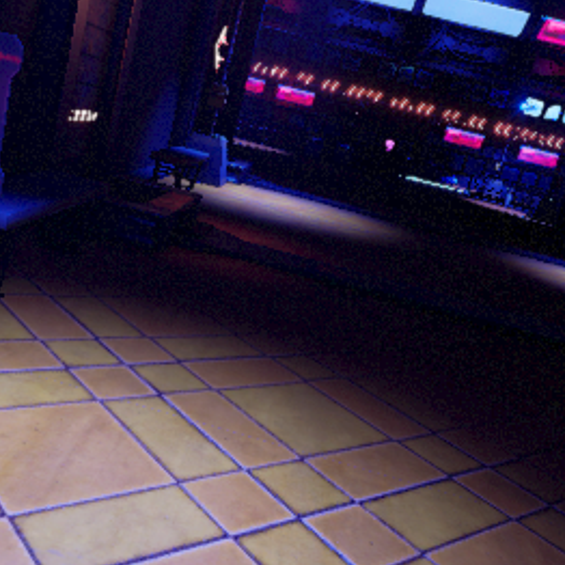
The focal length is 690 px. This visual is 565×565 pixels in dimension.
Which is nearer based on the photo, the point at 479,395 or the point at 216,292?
the point at 479,395

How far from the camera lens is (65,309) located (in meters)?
5.32

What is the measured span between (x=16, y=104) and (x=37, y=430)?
197 inches

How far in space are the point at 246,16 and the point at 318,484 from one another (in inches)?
987

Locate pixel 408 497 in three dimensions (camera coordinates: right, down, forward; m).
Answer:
(0.70, 1.22, 3.96)

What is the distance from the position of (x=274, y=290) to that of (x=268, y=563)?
4.80m

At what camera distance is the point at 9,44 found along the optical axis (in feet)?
13.4

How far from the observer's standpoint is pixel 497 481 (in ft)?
14.7

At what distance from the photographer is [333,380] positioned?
5.43 meters

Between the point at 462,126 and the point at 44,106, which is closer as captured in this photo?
the point at 44,106

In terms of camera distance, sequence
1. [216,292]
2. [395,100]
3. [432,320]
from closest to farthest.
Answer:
[216,292], [432,320], [395,100]

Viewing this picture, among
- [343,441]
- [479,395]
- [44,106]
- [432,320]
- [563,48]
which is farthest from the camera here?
[563,48]

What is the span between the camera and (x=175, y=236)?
845 cm

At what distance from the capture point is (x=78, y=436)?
11.7 feet

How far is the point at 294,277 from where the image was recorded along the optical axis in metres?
8.54

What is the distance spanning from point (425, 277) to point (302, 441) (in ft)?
23.2

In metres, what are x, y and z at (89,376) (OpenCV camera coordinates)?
(-1.24, 0.60, 4.30)

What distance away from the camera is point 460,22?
32.9m

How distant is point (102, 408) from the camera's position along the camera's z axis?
394cm

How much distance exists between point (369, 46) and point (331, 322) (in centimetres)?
2994

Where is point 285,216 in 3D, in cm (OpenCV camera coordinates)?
(1, -126, 1334)

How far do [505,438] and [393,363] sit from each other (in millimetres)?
1293

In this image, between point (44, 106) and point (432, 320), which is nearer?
point (44, 106)
